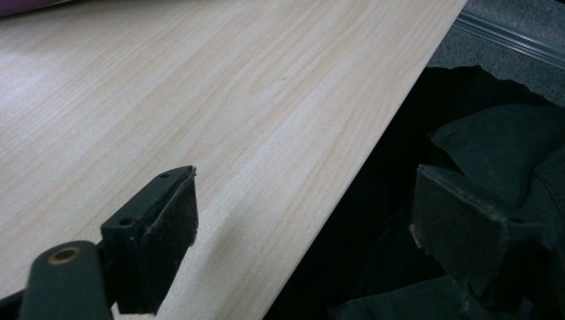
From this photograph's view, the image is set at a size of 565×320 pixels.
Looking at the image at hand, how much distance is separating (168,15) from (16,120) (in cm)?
9.9

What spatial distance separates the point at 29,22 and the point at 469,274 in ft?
0.819

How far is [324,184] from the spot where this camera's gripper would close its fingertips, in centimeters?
1.9

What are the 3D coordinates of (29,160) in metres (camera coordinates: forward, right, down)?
(0.134, -0.118, 0.000)

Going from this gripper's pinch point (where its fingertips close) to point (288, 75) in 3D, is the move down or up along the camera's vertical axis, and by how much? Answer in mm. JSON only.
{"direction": "up", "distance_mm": 53}

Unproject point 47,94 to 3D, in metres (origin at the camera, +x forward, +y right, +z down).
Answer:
(0.150, -0.124, -0.035)

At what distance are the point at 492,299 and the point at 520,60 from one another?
1145mm

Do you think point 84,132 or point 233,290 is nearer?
point 233,290

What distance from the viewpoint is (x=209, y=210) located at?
12.5 cm

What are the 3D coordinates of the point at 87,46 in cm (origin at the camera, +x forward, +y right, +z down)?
(16.5, -11.3, -6.6)

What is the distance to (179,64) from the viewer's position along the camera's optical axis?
16.0cm

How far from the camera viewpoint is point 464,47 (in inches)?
36.09

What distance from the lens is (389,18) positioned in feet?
0.581

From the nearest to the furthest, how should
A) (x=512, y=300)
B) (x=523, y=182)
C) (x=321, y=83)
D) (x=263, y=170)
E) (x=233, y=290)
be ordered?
(x=512, y=300) → (x=233, y=290) → (x=263, y=170) → (x=321, y=83) → (x=523, y=182)

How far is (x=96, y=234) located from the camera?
119 millimetres

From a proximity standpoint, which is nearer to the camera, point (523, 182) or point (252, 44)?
point (252, 44)

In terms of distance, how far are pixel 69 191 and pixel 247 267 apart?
0.087m

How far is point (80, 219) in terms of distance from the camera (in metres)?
0.122

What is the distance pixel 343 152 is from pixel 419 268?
147 millimetres

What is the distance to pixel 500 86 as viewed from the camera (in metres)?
0.327

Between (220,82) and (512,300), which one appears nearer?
(512,300)

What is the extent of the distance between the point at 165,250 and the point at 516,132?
1.112ft

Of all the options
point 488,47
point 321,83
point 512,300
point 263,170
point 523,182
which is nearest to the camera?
point 512,300

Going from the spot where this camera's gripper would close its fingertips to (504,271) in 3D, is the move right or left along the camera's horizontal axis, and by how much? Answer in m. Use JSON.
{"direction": "right", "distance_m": 0.039}

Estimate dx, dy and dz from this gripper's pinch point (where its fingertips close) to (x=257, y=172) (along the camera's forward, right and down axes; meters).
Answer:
(0.019, -0.021, -0.002)

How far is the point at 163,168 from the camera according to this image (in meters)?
0.133

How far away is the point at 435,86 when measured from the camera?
34.2cm
